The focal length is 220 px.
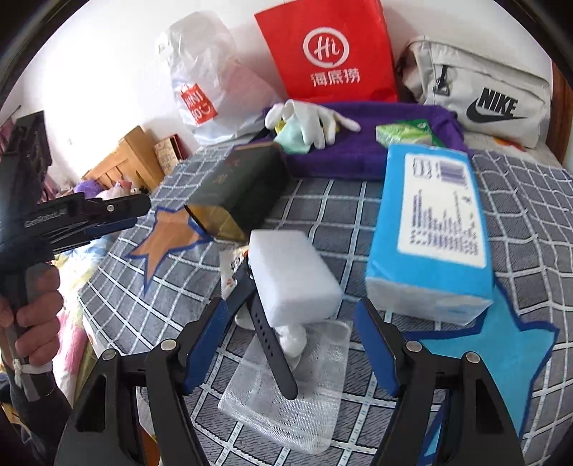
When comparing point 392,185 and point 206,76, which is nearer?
point 392,185

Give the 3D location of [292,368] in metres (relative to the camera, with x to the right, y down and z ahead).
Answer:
(0.001, 0.095, 0.150)

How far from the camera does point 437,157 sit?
6.32 inches

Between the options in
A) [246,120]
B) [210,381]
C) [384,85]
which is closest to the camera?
[210,381]

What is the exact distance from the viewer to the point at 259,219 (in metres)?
0.25

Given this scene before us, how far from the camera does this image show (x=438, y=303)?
4.47 inches

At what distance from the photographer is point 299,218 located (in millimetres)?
248

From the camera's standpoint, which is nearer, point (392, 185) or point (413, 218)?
point (413, 218)

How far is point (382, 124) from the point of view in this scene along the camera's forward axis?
1.051ft

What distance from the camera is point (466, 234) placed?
0.372ft

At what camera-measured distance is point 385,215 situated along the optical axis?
144 mm

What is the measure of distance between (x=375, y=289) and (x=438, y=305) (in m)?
0.05

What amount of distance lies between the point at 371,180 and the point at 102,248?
107.2 centimetres

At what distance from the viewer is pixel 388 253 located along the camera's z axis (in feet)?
0.41

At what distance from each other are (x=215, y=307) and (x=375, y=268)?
92 mm

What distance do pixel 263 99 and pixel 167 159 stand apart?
0.61 metres

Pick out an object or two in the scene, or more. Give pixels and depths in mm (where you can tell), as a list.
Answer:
- black watch strap (267,330)
- blue tissue pack (430,229): 124 mm
- clear bubble pouch (313,400)
- white foam block (292,274): 149 mm

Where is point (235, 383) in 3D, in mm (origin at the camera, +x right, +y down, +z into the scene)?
(-47, 116, 153)
